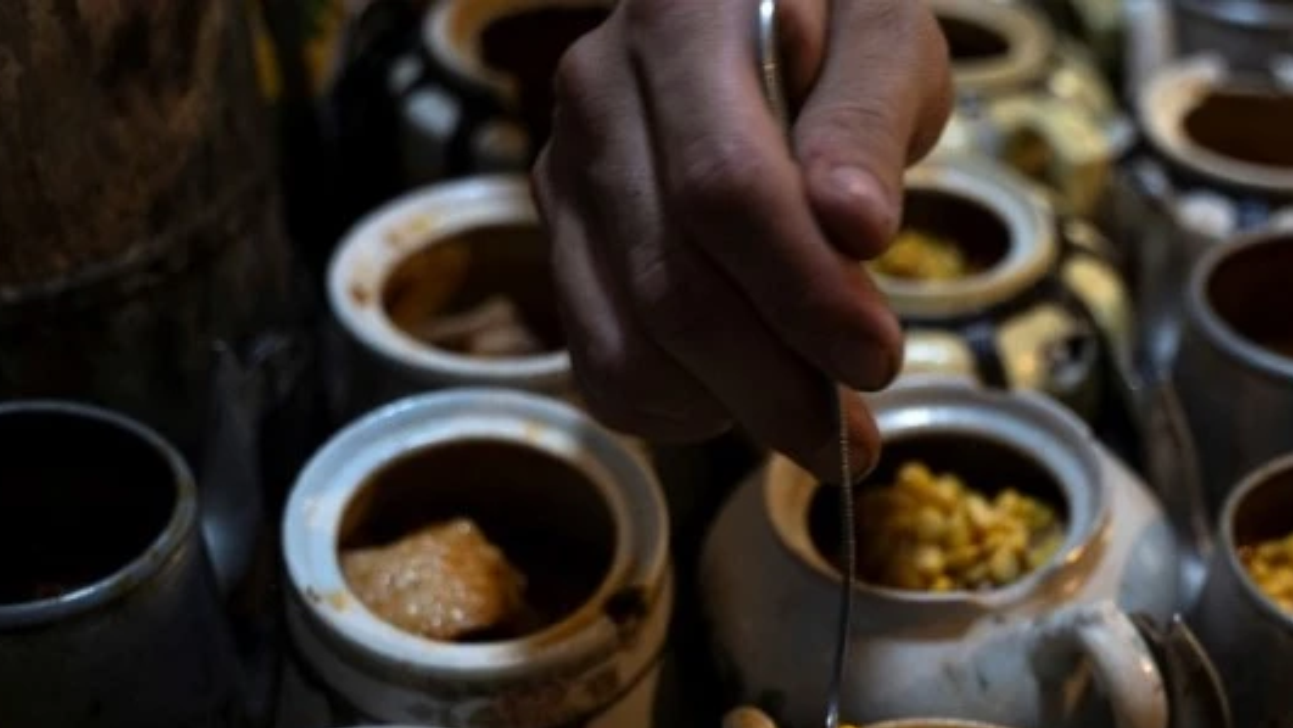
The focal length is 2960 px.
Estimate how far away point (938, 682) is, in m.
0.75
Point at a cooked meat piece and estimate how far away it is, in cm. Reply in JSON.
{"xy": [437, 580], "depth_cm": 76.9}
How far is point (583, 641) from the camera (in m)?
0.75
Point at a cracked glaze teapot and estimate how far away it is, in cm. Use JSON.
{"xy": [955, 639], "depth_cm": 75.5}
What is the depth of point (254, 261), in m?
0.88
